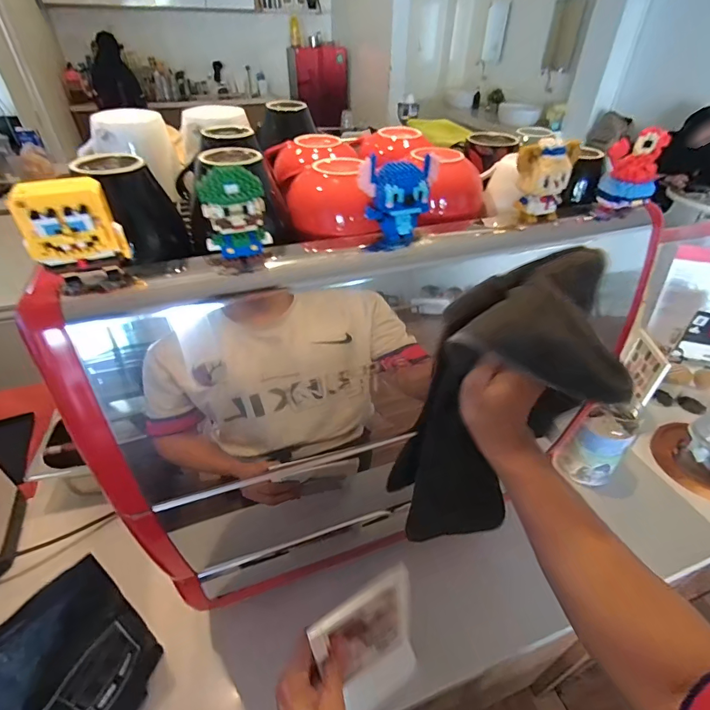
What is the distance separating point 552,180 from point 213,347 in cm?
49.7

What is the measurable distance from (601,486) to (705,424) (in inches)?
10.07

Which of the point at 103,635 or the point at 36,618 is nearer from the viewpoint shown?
the point at 36,618

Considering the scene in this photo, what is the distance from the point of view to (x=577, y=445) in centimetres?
71.8

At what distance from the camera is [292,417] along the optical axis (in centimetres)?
69.6

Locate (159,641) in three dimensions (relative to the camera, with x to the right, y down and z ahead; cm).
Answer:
(-26.0, 38.0, 54.0)

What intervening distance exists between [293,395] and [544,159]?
48.8 cm

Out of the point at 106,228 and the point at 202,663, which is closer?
the point at 106,228

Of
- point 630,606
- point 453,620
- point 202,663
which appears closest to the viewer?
point 630,606

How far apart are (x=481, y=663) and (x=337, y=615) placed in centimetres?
31.8

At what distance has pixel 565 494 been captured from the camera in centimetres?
36.0

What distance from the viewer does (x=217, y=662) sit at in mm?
536

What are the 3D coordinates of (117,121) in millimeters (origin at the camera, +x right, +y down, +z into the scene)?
(-220, -216, 376)

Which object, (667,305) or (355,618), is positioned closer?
(355,618)

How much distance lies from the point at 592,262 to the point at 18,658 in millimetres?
623

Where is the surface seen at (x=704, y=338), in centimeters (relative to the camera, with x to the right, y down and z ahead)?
(81.7, -4.0, 95.1)

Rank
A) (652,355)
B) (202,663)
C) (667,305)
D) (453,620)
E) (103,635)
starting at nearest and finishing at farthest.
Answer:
(103,635) < (202,663) < (453,620) < (652,355) < (667,305)

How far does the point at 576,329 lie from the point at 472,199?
0.149 metres

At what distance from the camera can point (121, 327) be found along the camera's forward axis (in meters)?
0.601

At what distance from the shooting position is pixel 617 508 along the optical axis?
734 mm

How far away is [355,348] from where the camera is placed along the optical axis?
0.667 m

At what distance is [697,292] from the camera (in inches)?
39.01

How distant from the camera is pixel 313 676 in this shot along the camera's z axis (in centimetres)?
42.2
